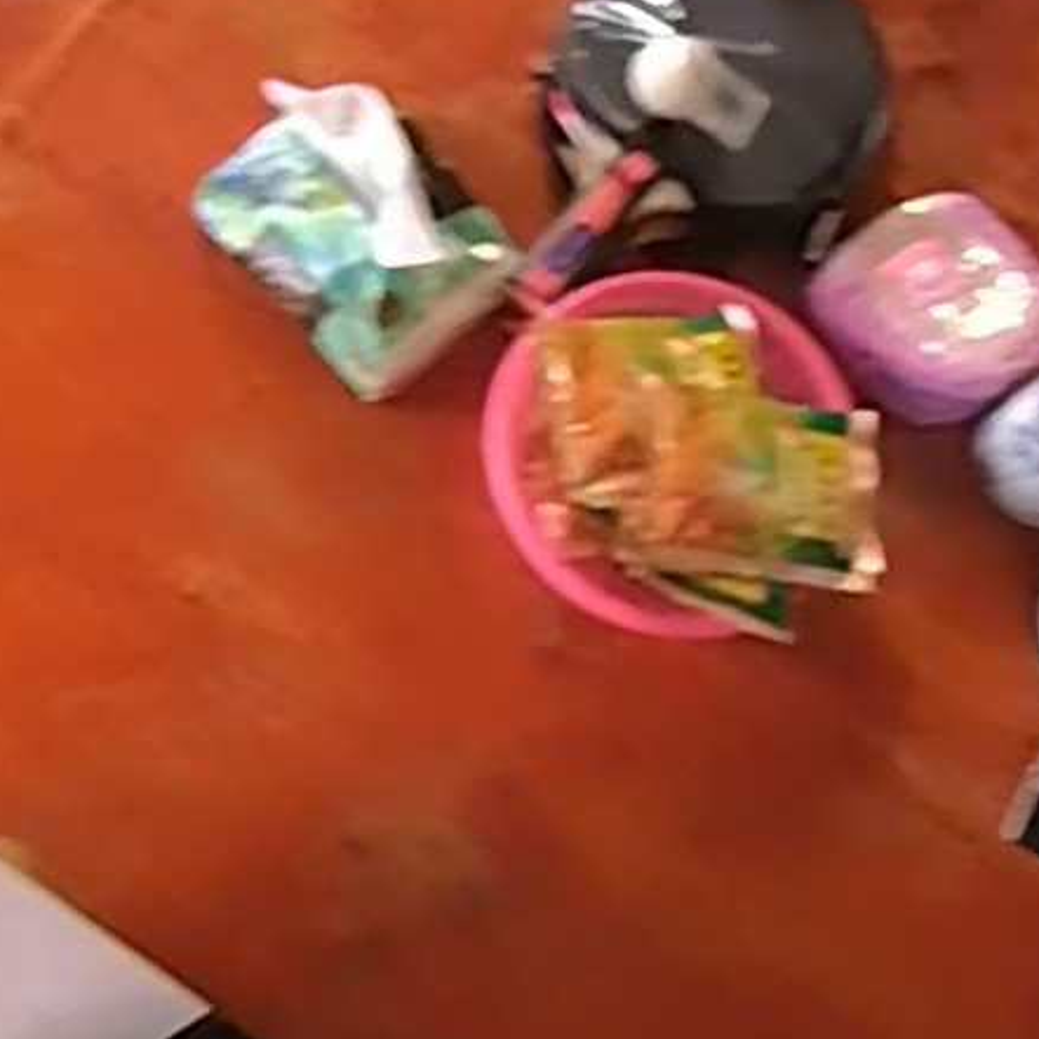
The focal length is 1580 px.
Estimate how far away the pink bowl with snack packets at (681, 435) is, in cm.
73.3
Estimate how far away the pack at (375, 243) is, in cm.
75.1
